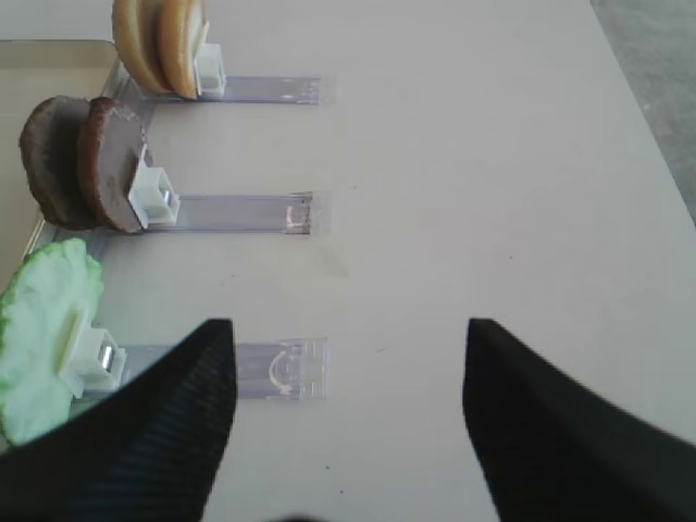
(1) Compute the depth of the spare lettuce leaf @ <47, 327> in camera coordinates.
Solution: 241 millimetres
(2) From where this photo was taken, how far away is the spot at pixel <448, 334>?
Solution: 318 millimetres
(3) what is distance of the spot at pixel <119, 201> to the camera
Solution: 310 millimetres
(4) From where this photo was taken, how far away is the spot at pixel <248, 189>?
Solution: 382 millimetres
(5) What's the distance to the spot at pixel <124, 212> from the camera position?
Solution: 315 millimetres
